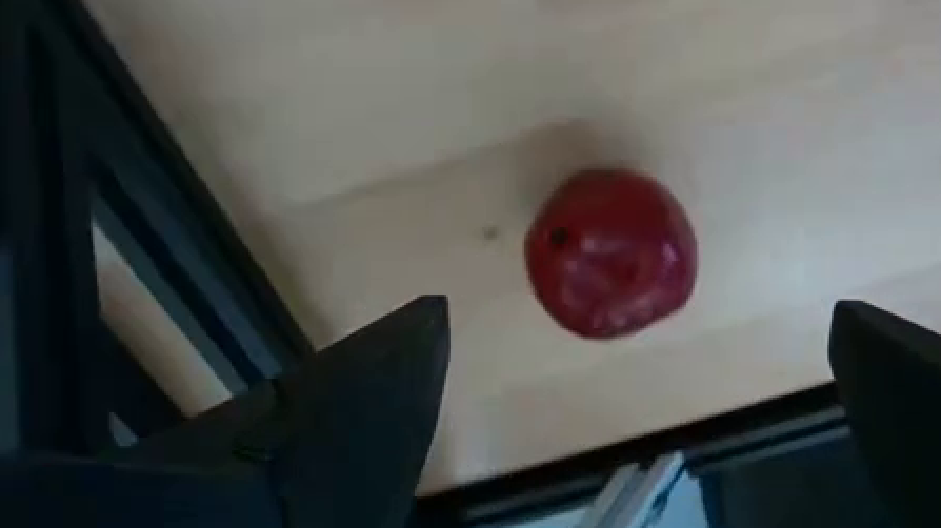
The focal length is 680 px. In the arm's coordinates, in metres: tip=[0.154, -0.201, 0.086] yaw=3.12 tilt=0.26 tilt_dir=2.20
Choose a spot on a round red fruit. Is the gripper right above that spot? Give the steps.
Round red fruit: at (611, 253)
Going straight down, the gripper lands at: (555, 95)
Error right in the picture ≈ 0.009 m
Error up in the picture ≈ -0.029 m
Picture right, in the arm's axes = (cos(yaw), sin(yaw)) = (cos(3.12), sin(3.12)) = (-1.000, 0.022)
Picture up, in the arm's axes = (-sin(yaw), cos(yaw)) = (-0.022, -1.000)
Move = error right × picture right + error up × picture up = 0.009 × (-1.000, 0.022) + (-0.029) × (-0.022, -1.000) = (-0.008, 0.029) m
Target = tip + move = (0.154, -0.201) + (-0.008, 0.029) = (0.146, -0.172) m
Length of the move = √((-0.008)² + 0.029²) = 0.030 m
Lined up (within 0.02 m)? 0.030 ≥ 0.02, so no
